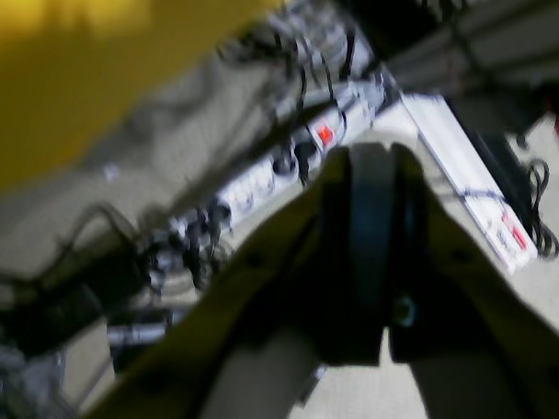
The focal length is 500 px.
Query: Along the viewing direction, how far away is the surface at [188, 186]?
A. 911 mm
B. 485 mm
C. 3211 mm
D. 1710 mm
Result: A.
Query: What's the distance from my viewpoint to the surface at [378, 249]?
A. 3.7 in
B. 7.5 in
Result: A.
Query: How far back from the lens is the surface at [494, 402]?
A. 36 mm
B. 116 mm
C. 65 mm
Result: C.
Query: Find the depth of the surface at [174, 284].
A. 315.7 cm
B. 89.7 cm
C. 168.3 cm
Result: B.
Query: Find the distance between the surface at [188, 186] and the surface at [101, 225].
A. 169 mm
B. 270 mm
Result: A.
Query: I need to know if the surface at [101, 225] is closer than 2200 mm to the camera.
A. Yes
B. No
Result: A.
